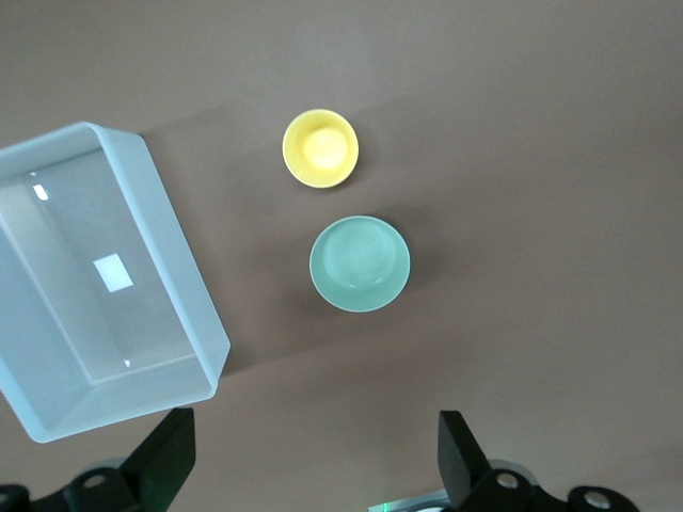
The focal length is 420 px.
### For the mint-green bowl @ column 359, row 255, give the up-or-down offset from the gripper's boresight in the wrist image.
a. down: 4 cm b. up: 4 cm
b.

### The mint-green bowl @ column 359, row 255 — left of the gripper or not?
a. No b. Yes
a.

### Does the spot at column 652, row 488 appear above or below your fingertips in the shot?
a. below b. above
a.

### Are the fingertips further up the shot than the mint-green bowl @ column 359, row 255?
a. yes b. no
b.

